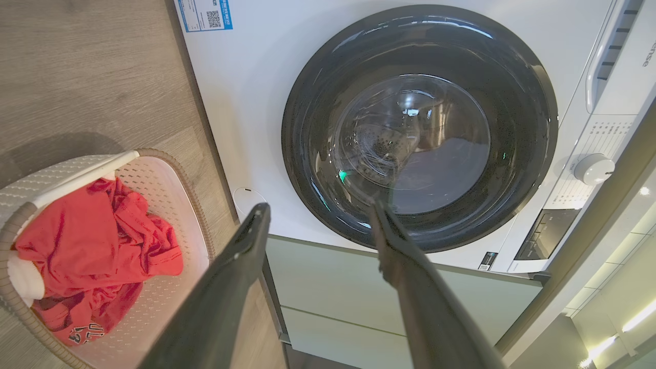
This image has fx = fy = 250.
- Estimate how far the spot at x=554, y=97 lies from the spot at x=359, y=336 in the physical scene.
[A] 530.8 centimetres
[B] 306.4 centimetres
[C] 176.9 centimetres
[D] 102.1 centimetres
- D
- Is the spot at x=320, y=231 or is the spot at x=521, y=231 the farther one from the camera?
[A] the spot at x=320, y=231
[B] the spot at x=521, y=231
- A
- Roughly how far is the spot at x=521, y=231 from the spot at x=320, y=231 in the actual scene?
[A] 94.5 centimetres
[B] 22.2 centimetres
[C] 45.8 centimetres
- C
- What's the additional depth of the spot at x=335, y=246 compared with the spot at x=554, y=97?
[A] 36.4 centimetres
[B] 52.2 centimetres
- A
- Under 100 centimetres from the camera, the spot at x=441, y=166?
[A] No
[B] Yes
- B
